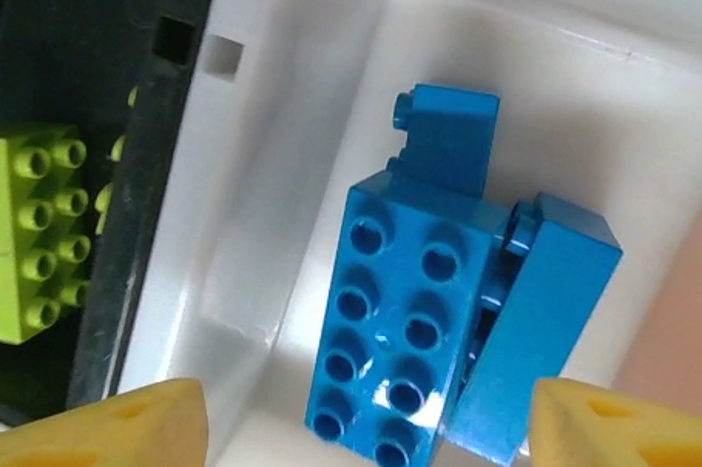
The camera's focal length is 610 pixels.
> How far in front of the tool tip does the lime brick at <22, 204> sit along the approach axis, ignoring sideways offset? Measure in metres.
0.089 metres.
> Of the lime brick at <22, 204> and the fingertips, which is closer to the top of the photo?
The lime brick at <22, 204>.
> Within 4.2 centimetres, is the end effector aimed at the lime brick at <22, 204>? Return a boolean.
False
